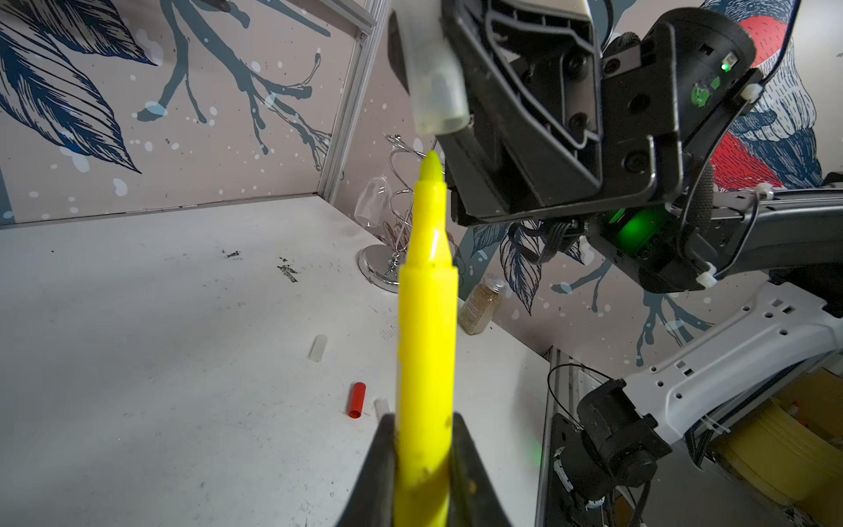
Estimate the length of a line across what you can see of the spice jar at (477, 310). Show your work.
Physical size ≈ 12.3 cm
Endpoints: (465, 331), (499, 275)
Size in the image = sqrt((499 - 465)^2 + (331 - 275)^2) = 66 px
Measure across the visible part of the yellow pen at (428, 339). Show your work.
Physical size ≈ 1.3 cm
Endpoints: (400, 338), (455, 340)
Size in the image = sqrt((455 - 400)^2 + (340 - 338)^2) = 55 px
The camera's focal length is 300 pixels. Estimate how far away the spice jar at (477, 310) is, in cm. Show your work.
Depth = focal length * physical size / size in the image = 300 * 12.3 / 66 = 55.9 cm
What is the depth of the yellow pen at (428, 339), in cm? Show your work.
Depth = focal length * physical size / size in the image = 300 * 1.3 / 55 = 7.1 cm
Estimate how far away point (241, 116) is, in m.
0.59
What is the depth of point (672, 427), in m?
0.32
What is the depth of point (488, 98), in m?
0.08
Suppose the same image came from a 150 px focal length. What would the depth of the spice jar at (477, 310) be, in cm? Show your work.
Depth = focal length * physical size / size in the image = 150 * 12.3 / 66 = 28.0 cm
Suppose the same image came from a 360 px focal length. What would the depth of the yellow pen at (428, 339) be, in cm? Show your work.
Depth = focal length * physical size / size in the image = 360 * 1.3 / 55 = 8.5 cm
